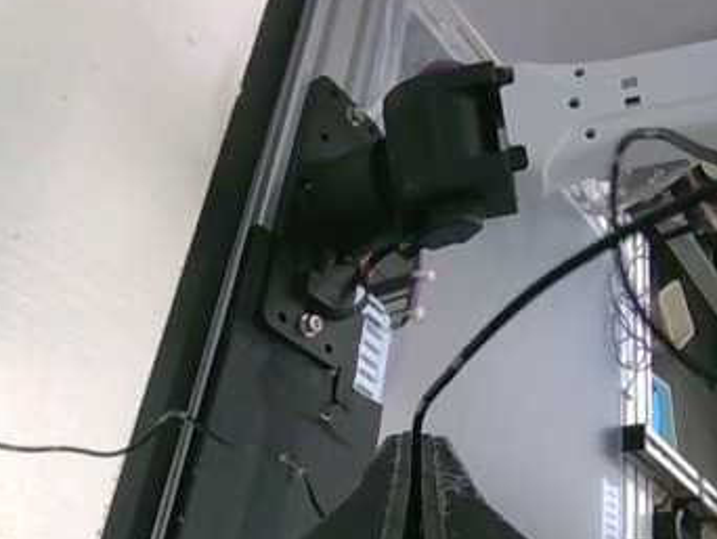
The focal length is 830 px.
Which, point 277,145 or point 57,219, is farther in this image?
point 277,145

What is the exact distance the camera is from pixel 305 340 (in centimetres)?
49.3

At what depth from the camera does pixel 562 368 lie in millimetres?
763

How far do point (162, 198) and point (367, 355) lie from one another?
17.2 centimetres

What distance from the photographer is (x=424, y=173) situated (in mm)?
444

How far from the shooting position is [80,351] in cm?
38.9

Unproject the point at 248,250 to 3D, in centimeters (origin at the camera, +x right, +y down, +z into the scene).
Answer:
(-6.3, -1.0, 48.6)

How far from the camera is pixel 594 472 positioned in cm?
75.9

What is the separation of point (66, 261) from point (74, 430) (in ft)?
0.261

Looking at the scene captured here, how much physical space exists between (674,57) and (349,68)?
262 mm

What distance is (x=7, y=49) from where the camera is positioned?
40.6 centimetres

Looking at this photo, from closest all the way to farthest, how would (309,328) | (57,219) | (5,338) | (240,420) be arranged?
(5,338) → (57,219) → (240,420) → (309,328)

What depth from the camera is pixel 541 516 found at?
2.182ft

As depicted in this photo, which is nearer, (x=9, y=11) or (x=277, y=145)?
(x=9, y=11)

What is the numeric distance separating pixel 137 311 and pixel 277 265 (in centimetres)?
9.9

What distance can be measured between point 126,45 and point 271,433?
0.223 meters

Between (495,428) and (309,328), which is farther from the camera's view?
(495,428)

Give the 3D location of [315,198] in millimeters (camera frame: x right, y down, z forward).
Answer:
(-26, -43, 516)

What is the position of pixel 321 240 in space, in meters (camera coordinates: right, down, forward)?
(-0.022, -0.017, 0.517)

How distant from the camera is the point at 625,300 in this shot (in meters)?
0.925

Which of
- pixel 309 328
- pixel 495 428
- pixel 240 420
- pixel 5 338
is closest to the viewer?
pixel 5 338

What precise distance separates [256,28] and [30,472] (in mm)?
322

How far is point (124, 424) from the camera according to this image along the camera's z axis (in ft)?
1.299
